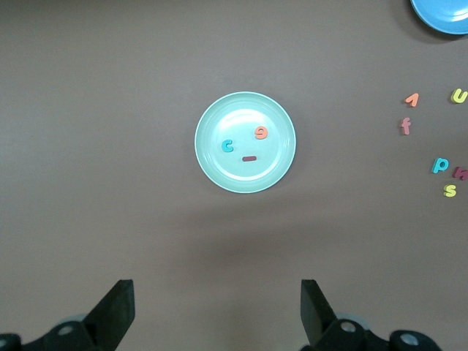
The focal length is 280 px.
Prompt: Please check if the green plate's width goes beyond 45cm. Write 1 for yes and 0 for no.
Response: 0

Prompt: depth of the green plate
Response: Approximately 57.1cm.

